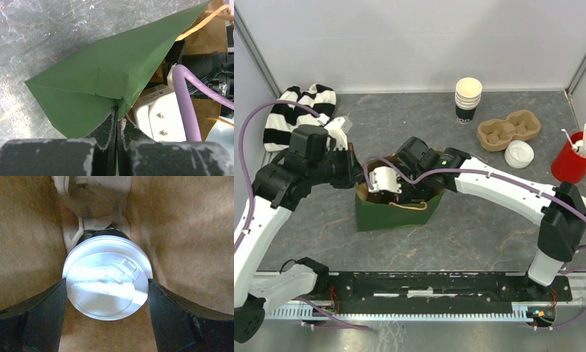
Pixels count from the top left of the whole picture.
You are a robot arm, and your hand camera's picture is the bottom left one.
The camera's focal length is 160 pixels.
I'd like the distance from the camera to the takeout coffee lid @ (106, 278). The depth is 14.4cm.
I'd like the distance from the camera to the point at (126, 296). The depth is 14.9cm.
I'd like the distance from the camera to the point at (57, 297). The depth is 11.4cm.
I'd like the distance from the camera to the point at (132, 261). The depth is 13.6cm.
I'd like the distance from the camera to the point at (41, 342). The depth is 8.7cm.
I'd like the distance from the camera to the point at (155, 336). The depth is 12.4cm.
